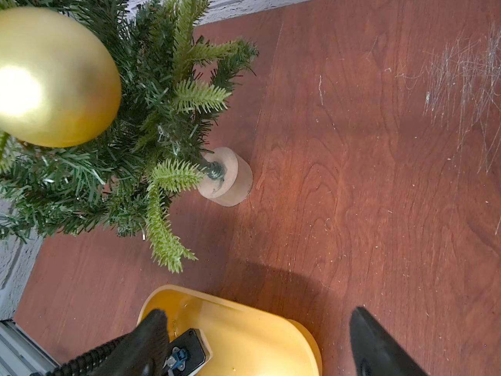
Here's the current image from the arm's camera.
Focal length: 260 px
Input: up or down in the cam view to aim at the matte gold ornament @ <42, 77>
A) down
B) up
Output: B
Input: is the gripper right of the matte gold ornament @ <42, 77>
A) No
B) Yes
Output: B
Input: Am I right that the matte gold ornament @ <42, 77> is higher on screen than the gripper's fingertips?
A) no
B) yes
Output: B
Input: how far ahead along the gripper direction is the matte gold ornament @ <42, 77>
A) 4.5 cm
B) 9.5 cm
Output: A
